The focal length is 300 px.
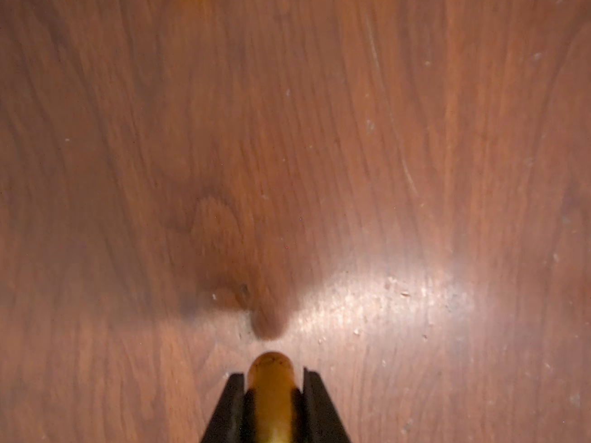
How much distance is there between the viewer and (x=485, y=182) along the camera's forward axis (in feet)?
0.38

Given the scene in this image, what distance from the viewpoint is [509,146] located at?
0.11 metres

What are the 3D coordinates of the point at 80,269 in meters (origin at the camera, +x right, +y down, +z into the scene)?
(-0.082, 0.017, 0.112)

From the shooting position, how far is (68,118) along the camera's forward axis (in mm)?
99

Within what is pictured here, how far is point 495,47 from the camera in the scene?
4.15 inches

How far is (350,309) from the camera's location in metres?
0.12

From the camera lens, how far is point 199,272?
0.380ft

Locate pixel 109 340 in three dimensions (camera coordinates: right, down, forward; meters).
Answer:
(-0.075, 0.045, 0.120)

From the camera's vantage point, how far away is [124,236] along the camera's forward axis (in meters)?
0.11

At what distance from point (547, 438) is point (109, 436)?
197 mm

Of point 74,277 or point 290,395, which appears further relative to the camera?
point 74,277

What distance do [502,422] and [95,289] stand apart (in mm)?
182

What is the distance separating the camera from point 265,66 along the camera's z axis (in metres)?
0.10

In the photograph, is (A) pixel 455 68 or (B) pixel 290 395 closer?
(B) pixel 290 395

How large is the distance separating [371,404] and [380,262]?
6.1 cm

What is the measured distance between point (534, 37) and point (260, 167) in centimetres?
10.1

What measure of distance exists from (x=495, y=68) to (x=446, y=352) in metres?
0.10

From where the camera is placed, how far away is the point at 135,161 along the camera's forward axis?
0.341ft

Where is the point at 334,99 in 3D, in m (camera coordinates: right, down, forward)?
(0.013, -0.040, 0.105)

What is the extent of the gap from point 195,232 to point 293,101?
0.06 m
